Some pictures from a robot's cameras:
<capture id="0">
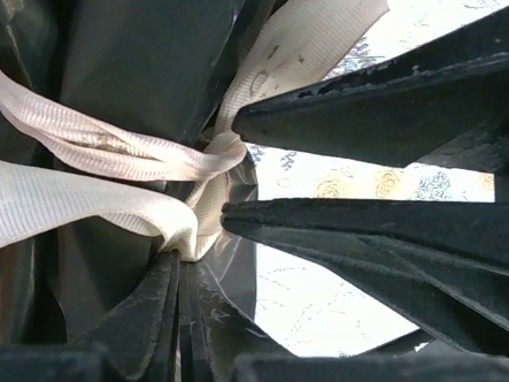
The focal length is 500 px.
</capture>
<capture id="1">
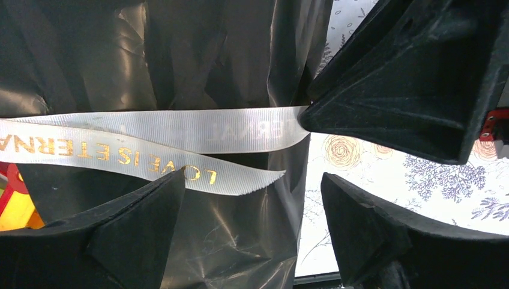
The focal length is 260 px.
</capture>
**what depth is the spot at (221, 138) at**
The spot at (221, 138) appears at a camera distance of 14.6 cm.

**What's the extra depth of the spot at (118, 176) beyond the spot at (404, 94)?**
The difference in camera distance, the spot at (118, 176) minus the spot at (404, 94), is 4.1 cm.

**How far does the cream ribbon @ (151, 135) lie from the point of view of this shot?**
The depth at the cream ribbon @ (151, 135) is 14.5 cm.

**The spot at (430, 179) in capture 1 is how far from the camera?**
The spot at (430, 179) in capture 1 sits 24.5 cm from the camera.

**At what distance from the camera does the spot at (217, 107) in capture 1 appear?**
Measured from the camera, the spot at (217, 107) in capture 1 is 14.8 cm away.

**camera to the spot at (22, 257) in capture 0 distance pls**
The picture puts the spot at (22, 257) in capture 0 at a depth of 12.4 cm.

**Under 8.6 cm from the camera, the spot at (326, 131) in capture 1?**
No

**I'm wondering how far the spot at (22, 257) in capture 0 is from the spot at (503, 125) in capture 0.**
Measured in 3D, the distance from the spot at (503, 125) in capture 0 to the spot at (22, 257) in capture 0 is 12.2 cm.

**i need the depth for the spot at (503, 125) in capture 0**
The z-distance from the camera to the spot at (503, 125) in capture 0 is 12.0 cm.

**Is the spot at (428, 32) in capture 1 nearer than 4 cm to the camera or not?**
No

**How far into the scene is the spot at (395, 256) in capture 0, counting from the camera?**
The spot at (395, 256) in capture 0 lies at roughly 11.5 cm from the camera.

